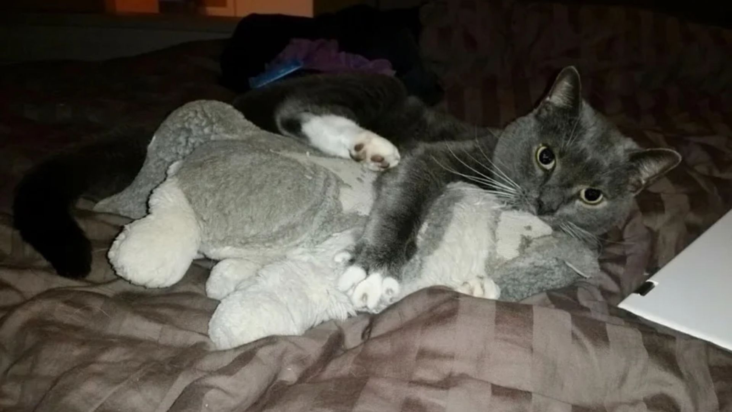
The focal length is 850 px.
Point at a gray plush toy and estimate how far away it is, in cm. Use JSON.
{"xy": [304, 229], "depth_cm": 58.2}
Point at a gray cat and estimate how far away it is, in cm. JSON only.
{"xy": [447, 152], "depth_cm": 71.8}
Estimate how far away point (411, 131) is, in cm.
83.7
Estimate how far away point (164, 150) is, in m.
0.63
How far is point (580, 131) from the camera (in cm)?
69.6
